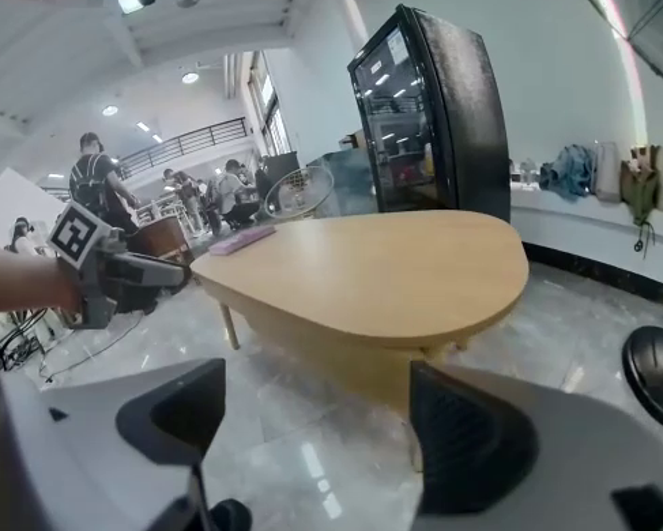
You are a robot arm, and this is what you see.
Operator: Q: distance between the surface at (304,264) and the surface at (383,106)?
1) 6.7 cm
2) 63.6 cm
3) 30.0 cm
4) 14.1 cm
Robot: 2
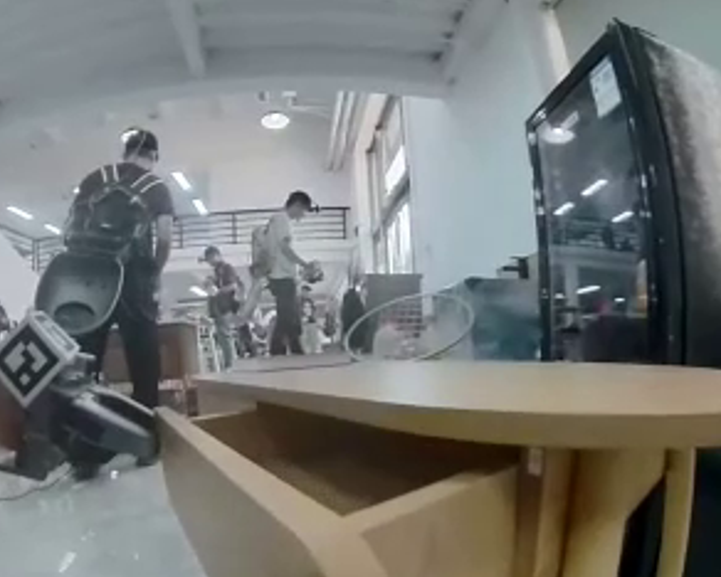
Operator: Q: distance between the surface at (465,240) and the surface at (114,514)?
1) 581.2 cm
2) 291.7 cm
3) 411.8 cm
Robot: 2
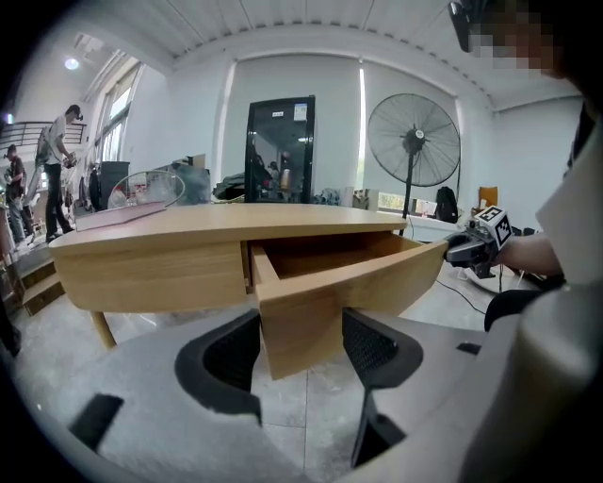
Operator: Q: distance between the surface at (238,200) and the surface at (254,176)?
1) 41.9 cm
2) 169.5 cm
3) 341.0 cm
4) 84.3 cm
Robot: 1
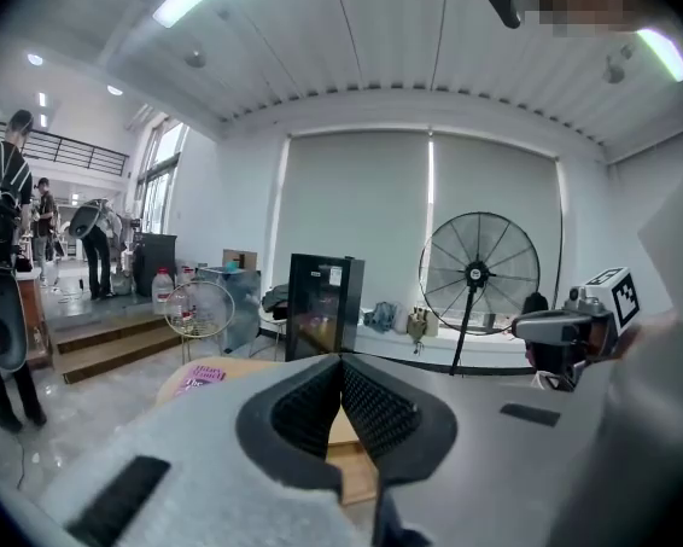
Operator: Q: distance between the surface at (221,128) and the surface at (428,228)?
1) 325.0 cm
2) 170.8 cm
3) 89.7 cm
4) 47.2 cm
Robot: 1
